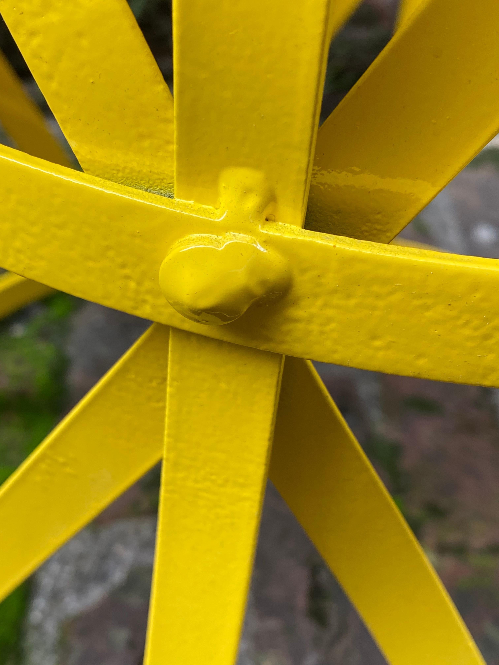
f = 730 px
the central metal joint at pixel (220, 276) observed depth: 14.0 cm
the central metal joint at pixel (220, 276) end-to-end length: 2.5 cm
